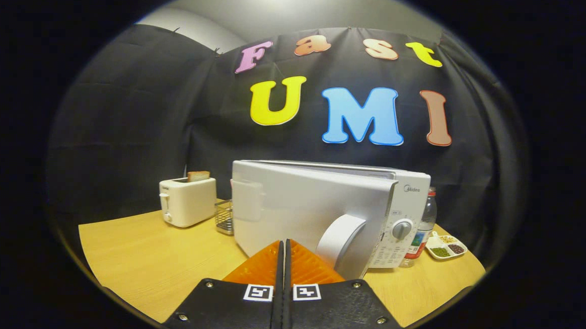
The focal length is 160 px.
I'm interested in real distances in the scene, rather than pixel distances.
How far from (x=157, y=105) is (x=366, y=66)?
1166 millimetres

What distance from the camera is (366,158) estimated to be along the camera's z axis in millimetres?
612

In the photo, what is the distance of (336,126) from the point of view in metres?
0.660

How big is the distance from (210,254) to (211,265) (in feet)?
0.171

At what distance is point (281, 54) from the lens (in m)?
0.795

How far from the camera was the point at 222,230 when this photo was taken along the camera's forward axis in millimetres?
421

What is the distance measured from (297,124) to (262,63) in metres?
0.565

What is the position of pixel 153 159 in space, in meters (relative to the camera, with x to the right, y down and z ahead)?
(-0.793, -0.056, 0.693)

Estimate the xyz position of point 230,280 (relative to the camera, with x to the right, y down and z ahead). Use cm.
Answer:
(-3.6, 7.7, 6.8)

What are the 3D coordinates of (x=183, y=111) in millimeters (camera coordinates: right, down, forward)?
(-703, -415, 851)

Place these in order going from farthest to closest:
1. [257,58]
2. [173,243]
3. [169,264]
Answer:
1. [257,58]
2. [173,243]
3. [169,264]

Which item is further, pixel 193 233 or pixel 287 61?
pixel 287 61

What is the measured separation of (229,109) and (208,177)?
511 mm

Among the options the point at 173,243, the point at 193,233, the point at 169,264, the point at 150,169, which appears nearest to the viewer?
the point at 169,264

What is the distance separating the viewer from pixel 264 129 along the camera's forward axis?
78.0cm

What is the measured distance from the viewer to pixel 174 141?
820 mm

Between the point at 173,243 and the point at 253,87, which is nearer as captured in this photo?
the point at 173,243

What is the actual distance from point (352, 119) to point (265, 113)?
1.375 ft

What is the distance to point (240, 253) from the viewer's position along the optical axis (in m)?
0.320

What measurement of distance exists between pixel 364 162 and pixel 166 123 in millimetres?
1090

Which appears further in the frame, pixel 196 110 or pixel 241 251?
pixel 196 110

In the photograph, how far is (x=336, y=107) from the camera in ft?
2.164

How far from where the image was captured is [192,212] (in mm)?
450
